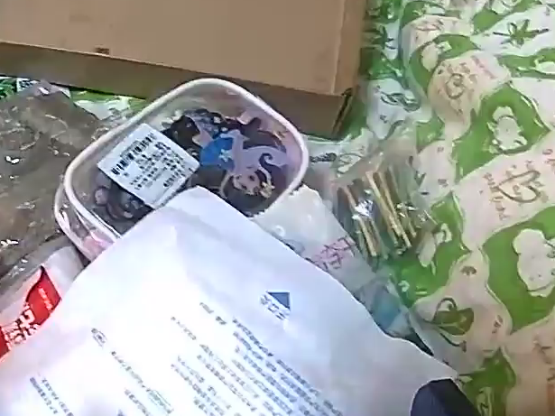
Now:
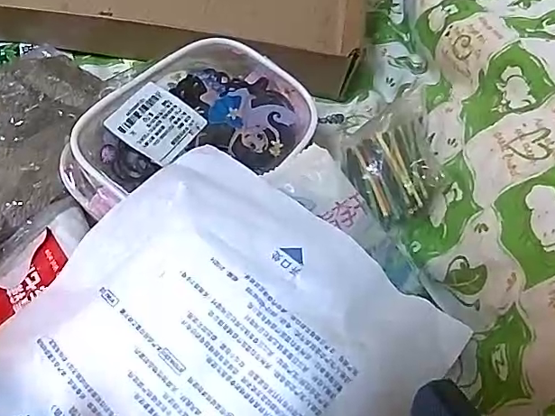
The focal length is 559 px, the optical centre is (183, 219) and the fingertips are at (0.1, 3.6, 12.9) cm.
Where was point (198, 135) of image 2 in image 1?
[190, 177]
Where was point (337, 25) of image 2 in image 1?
[331, 63]
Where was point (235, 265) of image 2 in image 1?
[223, 309]
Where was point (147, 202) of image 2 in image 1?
[138, 245]
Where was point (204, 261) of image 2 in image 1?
[193, 305]
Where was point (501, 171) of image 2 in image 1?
[490, 213]
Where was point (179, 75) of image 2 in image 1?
[172, 115]
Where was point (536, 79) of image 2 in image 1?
[527, 120]
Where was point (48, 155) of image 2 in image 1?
[43, 194]
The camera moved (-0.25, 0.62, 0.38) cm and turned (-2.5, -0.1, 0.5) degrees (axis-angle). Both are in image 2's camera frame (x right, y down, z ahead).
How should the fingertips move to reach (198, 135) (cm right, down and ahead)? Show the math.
In image 1: (190, 177)
Lens distortion: too large to triangulate
Depth by eye: about 21.1 cm
Right of the camera = (x - centre x) * depth / focal length = (198 - 183) * 21.1 / 559 = 0.6 cm
Down from the camera = (y - centre y) * depth / focal length = (135 - 219) * 21.1 / 559 = -3.2 cm
From the fingertips = (right, down, depth) - fingertips = (0.6, -3.2, 21.1) - (0.1, 3.6, 12.9) = (0.5, -6.8, 8.2) cm
If I closed now, would that point be between the fingertips? no
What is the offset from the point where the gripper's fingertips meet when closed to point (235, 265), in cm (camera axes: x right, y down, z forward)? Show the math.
In image 1: (223, 309)
Lens distortion: small
Without the rotation = (223, 309) rotated by (2.5, 0.1, -0.5) degrees = (224, 284)
Shift in y = 284 - 265 = 19 px
Pixels from centre = 284 - 219 = 65 px
Depth = (focal length * move down - pixels from centre * move ahead) / shift = (559 * 0.62 - 65 * 0.38) / 19 = (346.58 - 24.7) / 19 = 321.88 / 19 = 16.9 cm
Right of the camera = (x - centre x) * depth / focal length = (235 - 183) * 16.9 / 559 = 1.6 cm
Down from the camera = (y - centre y) * depth / focal length = (265 - 219) * 16.9 / 559 = 1.4 cm
From the fingertips = (right, down, depth) - fingertips = (1.6, 1.4, 16.9) - (0.1, 3.6, 12.9) = (1.5, -2.2, 4.0) cm
If I closed now, would that point be between the fingertips? no
